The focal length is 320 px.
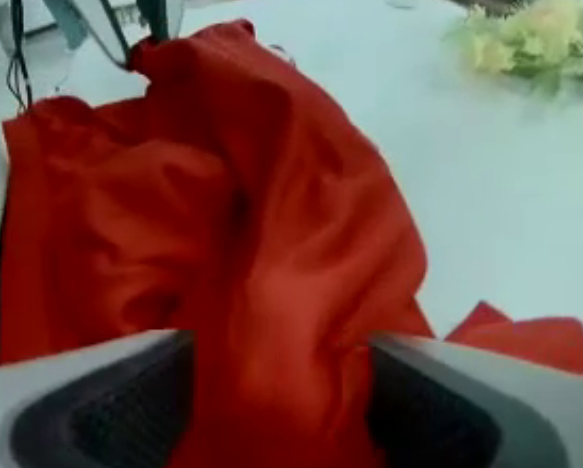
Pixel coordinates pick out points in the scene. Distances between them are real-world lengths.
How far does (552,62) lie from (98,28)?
41.0 centimetres

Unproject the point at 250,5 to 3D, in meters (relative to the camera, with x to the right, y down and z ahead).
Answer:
(-0.065, -0.369, 0.438)

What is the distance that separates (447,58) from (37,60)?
338.9cm

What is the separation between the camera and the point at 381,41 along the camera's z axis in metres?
0.342

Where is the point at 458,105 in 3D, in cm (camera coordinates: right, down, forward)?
(15.5, -11.3, 26.2)

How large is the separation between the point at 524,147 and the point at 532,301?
0.455 feet

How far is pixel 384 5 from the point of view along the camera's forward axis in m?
0.421

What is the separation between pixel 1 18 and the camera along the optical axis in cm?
189.0

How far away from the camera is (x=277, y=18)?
0.400 metres

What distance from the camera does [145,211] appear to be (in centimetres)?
16.8

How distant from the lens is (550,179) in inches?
8.22

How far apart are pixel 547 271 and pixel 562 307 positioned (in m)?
0.024

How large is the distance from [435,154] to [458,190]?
0.037 m

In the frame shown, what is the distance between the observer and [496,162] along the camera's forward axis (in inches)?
8.68

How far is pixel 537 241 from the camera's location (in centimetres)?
18.2

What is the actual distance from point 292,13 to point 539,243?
0.432 metres

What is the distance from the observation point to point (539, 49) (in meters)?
0.241

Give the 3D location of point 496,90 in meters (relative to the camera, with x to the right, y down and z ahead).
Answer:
(0.210, -0.137, 0.274)
